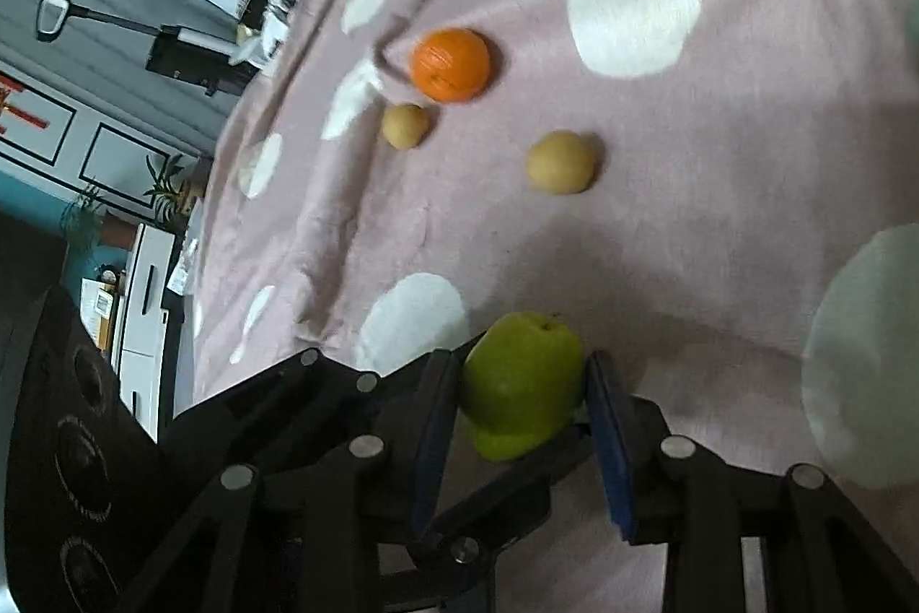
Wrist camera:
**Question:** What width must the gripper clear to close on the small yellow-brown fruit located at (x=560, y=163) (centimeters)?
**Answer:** 2.7 centimeters

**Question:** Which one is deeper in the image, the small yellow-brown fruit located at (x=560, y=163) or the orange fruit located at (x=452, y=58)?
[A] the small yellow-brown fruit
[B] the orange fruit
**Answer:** [B]

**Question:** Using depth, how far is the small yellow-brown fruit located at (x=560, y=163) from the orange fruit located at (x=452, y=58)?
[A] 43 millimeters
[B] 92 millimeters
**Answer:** [B]

